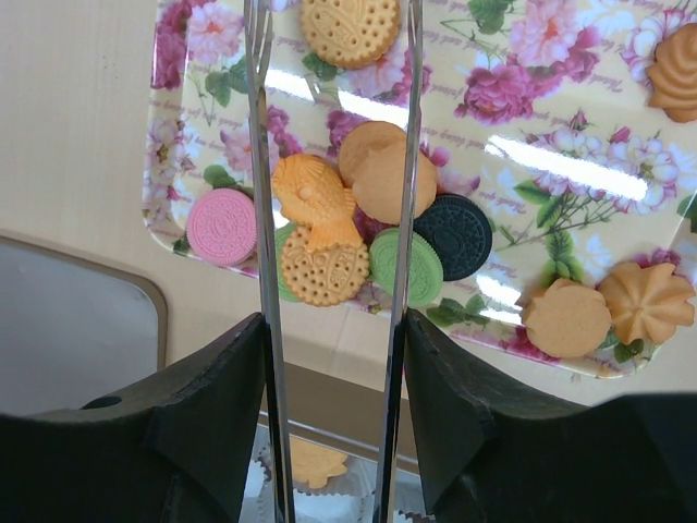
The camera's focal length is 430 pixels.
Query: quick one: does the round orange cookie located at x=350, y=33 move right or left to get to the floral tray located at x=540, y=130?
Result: right
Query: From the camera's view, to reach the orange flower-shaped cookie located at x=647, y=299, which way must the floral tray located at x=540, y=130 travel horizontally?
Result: right
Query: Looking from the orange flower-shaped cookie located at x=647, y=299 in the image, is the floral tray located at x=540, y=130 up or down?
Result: up
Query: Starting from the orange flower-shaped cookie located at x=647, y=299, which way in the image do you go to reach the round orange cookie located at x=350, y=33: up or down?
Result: up
